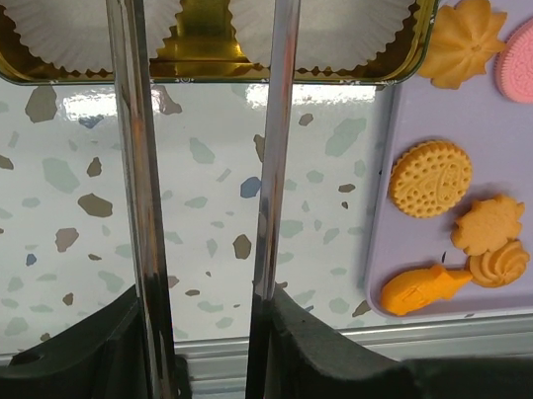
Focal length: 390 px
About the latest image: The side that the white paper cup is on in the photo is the right.
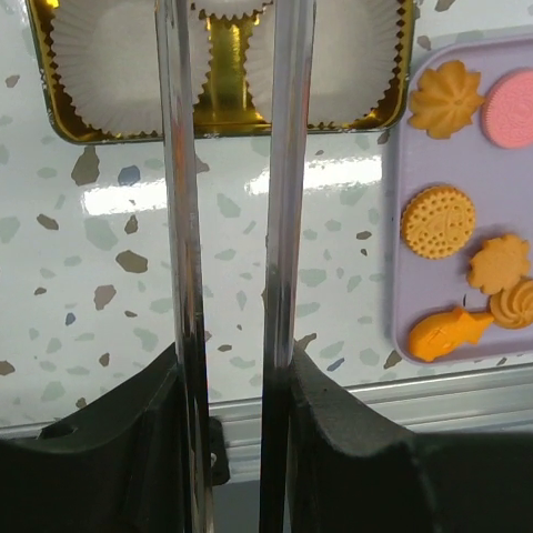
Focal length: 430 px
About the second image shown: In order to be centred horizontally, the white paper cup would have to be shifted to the right.
